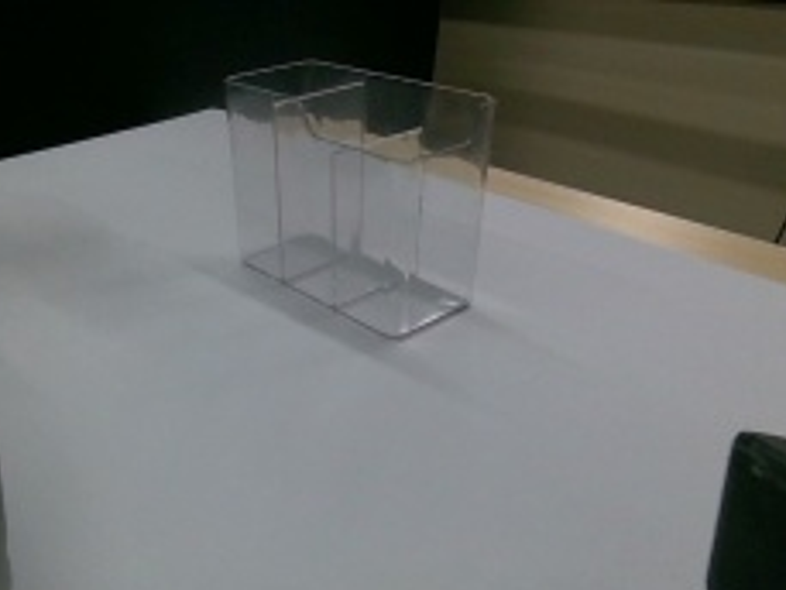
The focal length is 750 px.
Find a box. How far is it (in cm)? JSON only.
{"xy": [375, 193], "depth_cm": 32.0}
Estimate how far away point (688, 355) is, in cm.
33.2
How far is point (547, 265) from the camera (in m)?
0.410
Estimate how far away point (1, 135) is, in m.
1.005
